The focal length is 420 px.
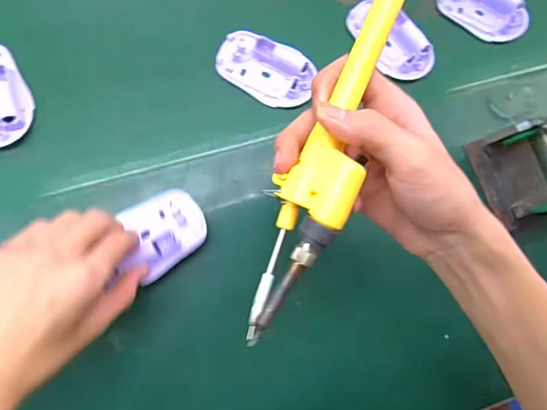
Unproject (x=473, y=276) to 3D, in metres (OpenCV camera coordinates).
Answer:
(0.126, 0.045, 0.260)

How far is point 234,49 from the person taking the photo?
410 mm

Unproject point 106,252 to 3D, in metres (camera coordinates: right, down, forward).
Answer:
(-0.111, 0.033, 0.287)

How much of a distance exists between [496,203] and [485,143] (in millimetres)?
60

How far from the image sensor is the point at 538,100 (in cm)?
43.1

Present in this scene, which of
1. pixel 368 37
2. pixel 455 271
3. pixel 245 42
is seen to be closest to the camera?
pixel 368 37

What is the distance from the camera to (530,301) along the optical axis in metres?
0.255

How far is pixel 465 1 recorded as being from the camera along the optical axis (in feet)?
1.457

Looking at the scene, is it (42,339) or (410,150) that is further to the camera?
(42,339)

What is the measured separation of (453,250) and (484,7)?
0.321 m

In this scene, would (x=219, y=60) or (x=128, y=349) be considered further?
(x=219, y=60)

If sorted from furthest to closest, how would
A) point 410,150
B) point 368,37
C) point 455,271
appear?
1. point 455,271
2. point 368,37
3. point 410,150

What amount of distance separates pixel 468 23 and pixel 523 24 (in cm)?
5.9

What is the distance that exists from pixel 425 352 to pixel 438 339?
0.017 m

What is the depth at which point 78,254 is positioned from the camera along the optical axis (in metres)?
0.274

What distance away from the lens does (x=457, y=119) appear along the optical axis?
0.457 meters

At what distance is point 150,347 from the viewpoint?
0.366 meters

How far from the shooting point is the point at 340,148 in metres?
0.230

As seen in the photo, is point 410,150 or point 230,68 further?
point 230,68

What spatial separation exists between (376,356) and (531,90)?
31.2cm

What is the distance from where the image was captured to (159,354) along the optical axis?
365 mm

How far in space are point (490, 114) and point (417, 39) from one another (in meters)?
0.107

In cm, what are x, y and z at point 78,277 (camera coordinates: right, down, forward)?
(-12.0, 4.5, 26.3)
